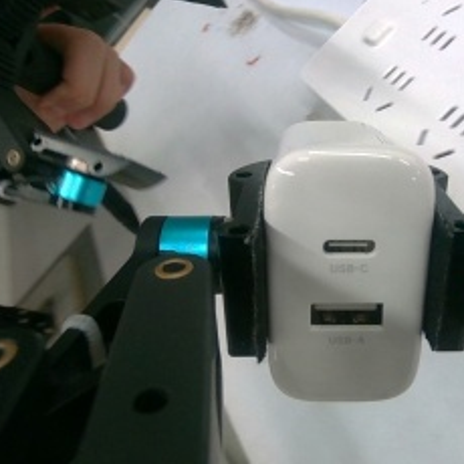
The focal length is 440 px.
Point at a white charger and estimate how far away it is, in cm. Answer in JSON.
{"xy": [350, 186], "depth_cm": 8.7}
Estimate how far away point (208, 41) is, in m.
0.383
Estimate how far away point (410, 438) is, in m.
0.167
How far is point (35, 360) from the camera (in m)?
0.057
